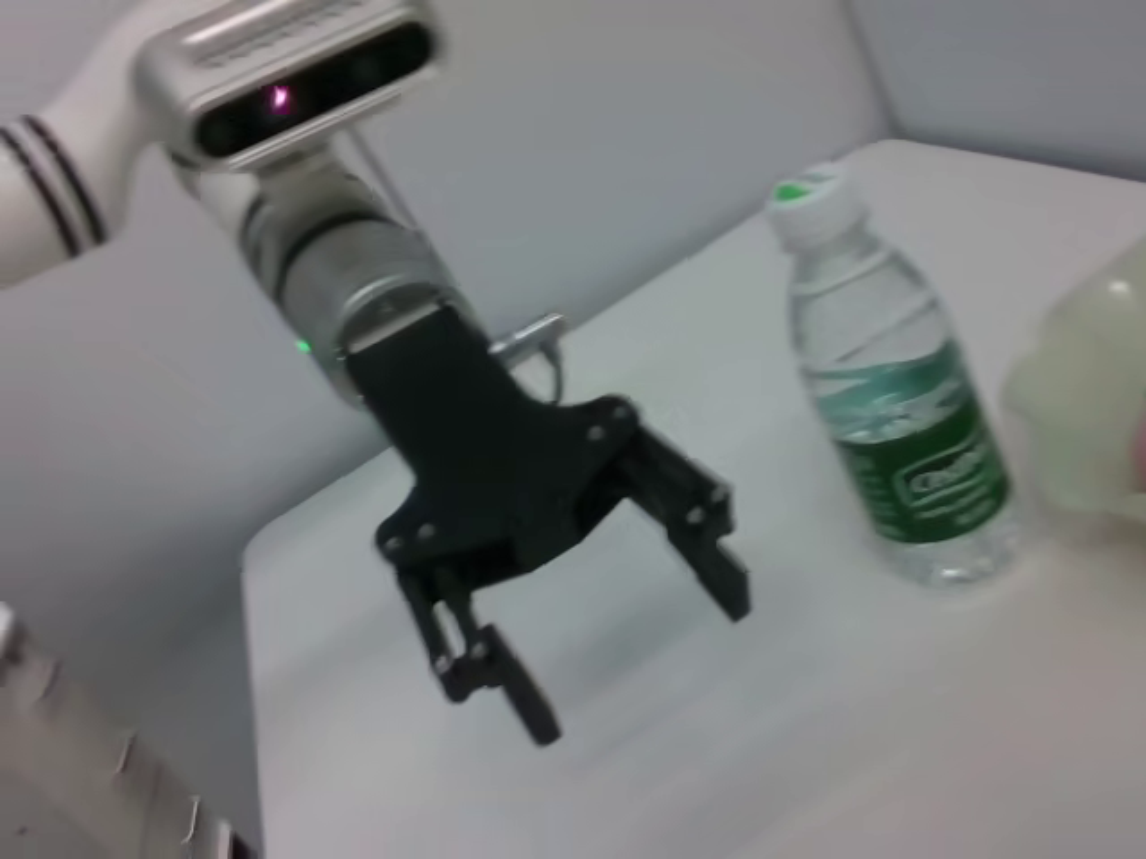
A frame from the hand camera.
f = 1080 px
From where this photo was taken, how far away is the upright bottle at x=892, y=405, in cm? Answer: Its depth is about 39.9 cm.
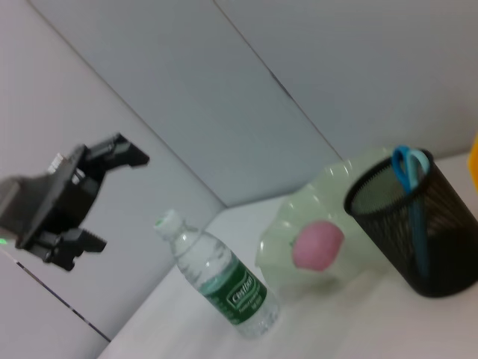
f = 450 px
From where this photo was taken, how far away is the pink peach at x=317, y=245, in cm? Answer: Its depth is about 49.2 cm.
